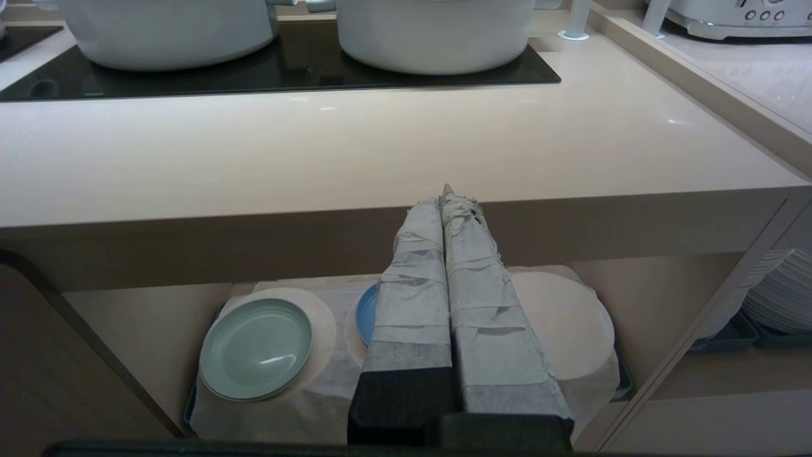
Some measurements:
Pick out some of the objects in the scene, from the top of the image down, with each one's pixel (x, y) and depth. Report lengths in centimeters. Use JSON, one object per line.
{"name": "white cooking pot", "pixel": [130, 35], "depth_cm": 56.0}
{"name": "white cooking pot", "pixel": [418, 37], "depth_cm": 54.9}
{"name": "black glass cooktop", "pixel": [308, 55], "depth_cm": 66.2}
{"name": "white plate stack", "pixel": [772, 260], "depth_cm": 64.7}
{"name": "white plate stack", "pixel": [782, 301], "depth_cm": 78.9}
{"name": "blue plate", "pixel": [366, 305], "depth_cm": 76.7}
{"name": "white round plate", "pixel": [322, 320], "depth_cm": 76.7}
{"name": "dark gray tray", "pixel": [739, 334], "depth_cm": 80.7}
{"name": "dark gray tray", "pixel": [769, 337], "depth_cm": 81.1}
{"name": "green plate", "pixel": [254, 352], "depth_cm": 71.6}
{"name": "dark gray tray", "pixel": [625, 384], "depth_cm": 72.9}

